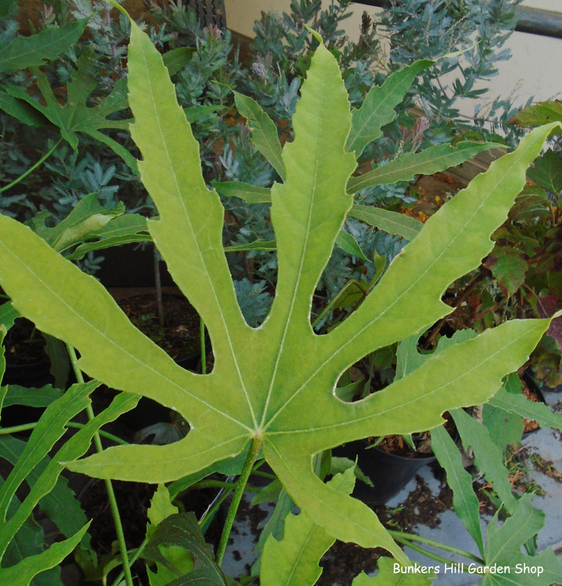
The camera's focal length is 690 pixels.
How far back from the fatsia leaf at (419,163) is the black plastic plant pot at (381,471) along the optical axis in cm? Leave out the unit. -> 21.7
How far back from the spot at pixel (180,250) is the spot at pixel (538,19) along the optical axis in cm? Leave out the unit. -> 49.1
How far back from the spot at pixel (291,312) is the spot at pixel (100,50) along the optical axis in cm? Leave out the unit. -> 42.1
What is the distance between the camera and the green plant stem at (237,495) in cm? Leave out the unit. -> 46.0
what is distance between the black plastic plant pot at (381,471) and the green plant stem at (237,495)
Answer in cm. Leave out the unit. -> 48.8
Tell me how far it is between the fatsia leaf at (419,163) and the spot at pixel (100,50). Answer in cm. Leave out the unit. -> 43.8
